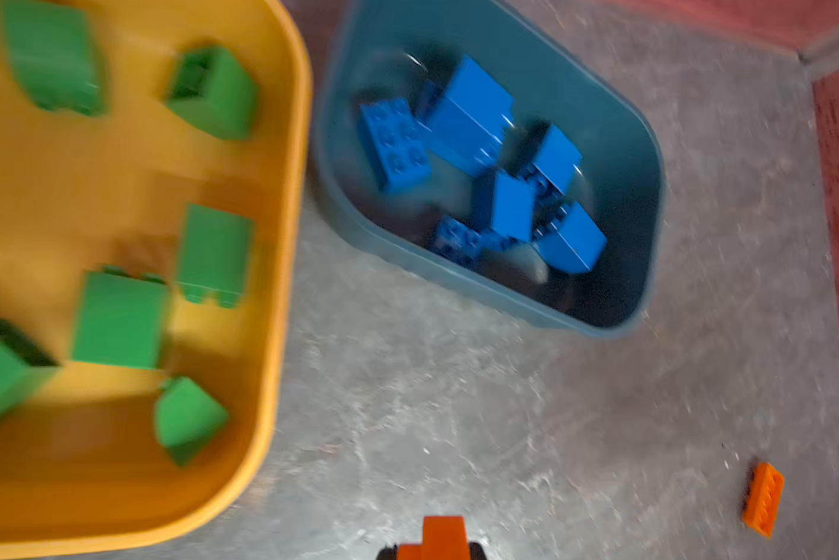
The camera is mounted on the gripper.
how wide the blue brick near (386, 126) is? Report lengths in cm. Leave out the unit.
3.7
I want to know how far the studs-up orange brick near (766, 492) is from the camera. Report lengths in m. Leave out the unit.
0.418
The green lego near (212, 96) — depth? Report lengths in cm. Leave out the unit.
20.8
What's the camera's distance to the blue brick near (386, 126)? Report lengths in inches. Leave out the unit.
10.2
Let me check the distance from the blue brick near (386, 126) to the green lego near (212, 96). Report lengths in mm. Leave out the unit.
99
